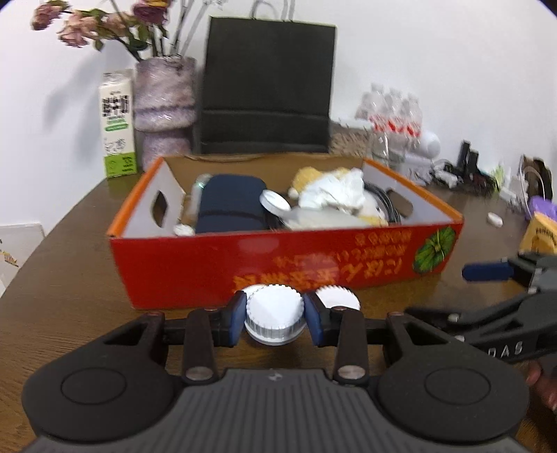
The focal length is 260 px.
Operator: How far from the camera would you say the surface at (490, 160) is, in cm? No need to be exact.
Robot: 72
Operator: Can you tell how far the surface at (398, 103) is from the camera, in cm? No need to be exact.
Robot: 57
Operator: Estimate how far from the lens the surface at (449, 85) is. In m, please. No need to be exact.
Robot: 0.57
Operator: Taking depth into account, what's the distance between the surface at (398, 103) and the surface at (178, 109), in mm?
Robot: 543
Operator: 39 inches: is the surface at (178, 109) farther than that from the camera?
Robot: No
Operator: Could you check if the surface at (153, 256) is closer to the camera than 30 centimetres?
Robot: Yes
